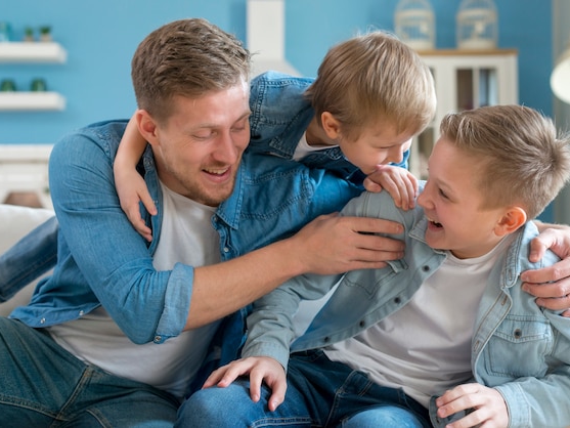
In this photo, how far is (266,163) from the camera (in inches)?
63.1

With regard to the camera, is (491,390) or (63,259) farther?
(63,259)

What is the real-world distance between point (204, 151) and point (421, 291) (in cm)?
49

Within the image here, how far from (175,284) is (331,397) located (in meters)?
0.36

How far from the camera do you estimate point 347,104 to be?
1489mm

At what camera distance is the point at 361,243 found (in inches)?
55.9

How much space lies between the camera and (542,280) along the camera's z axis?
1.26m

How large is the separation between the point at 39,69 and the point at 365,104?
4295 mm

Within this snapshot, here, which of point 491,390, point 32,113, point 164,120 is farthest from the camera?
point 32,113

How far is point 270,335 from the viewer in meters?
1.37

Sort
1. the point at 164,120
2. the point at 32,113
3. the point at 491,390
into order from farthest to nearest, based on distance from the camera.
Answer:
the point at 32,113 > the point at 164,120 > the point at 491,390

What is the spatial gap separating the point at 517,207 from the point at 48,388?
0.96 meters

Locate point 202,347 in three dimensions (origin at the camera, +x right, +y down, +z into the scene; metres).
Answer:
(-0.18, 0.29, 1.63)

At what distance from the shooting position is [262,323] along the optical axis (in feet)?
4.57

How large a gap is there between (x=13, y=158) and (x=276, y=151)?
3.83 m

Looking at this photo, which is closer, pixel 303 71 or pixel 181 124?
pixel 181 124

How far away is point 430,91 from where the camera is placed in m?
1.52

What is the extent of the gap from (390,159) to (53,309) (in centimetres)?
77

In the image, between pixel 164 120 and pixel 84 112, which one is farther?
pixel 84 112

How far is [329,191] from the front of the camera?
159 cm

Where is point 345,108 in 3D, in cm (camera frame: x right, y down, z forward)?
(12, -21, 149)

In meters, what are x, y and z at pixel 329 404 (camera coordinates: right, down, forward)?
(0.08, 0.35, 1.39)

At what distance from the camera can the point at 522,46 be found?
522cm
